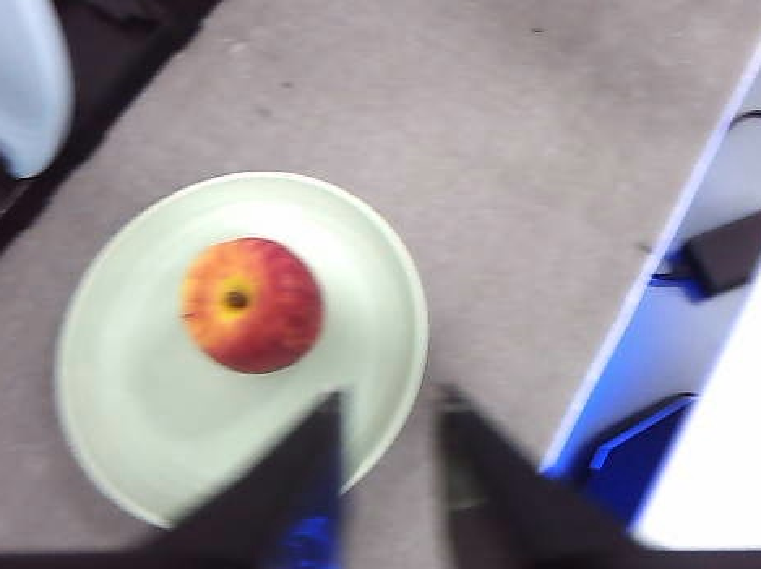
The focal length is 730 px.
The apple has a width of 62 millimetres.
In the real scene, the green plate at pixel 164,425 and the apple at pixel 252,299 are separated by 137 millimetres, point to point.
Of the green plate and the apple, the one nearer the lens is the apple.
